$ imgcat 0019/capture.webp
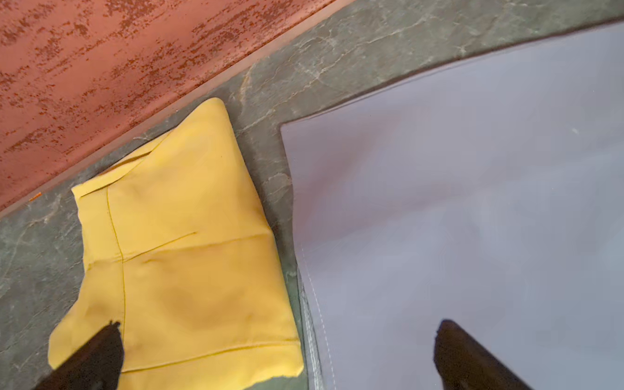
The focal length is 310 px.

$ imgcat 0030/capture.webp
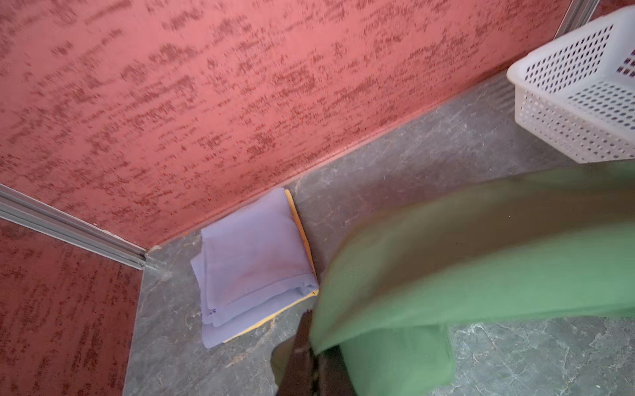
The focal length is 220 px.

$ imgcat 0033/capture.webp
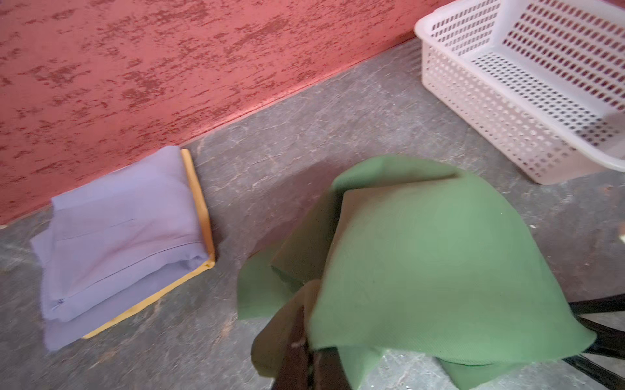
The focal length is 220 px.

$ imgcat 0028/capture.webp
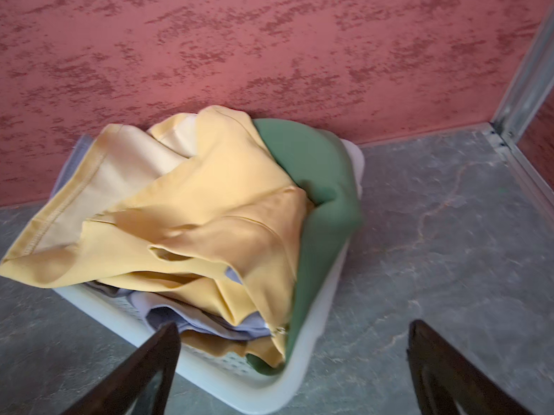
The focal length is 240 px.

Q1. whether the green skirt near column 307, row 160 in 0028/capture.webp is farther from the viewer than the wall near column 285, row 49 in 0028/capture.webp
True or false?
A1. false

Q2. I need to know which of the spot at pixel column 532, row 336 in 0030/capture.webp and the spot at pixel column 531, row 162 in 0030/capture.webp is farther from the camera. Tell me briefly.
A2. Probably the spot at pixel column 531, row 162 in 0030/capture.webp.

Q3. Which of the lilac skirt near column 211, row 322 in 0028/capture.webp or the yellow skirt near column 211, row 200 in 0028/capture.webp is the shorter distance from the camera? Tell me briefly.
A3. The lilac skirt is closer.

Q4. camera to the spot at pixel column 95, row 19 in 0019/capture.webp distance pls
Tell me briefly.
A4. It's 246 millimeters away.

